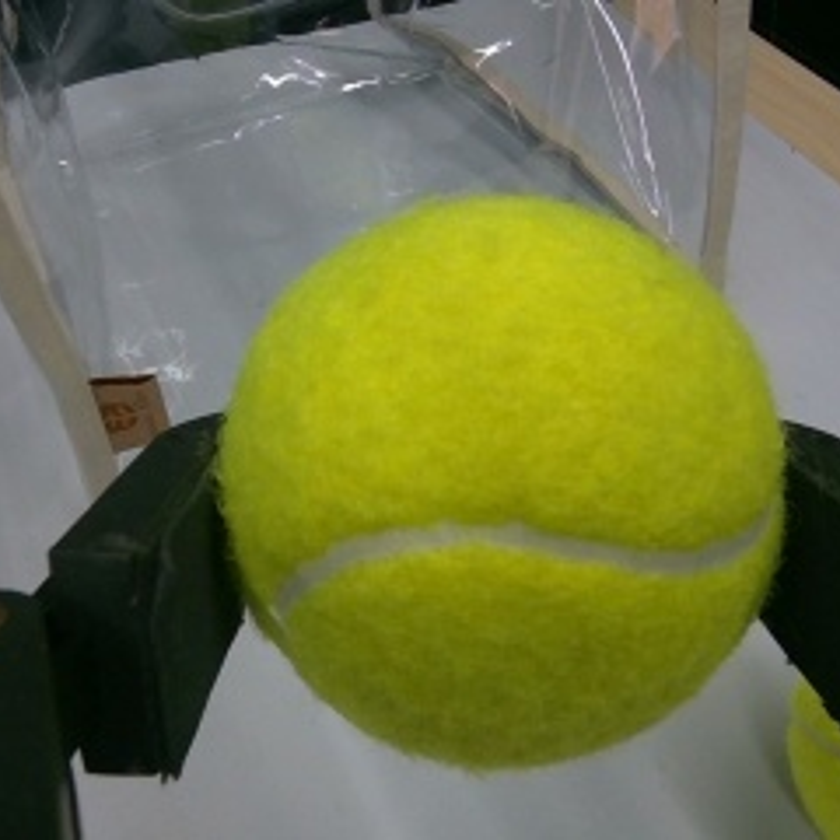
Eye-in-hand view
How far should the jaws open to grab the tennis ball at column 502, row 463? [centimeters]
5.4 cm.
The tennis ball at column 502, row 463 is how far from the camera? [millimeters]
61 mm.
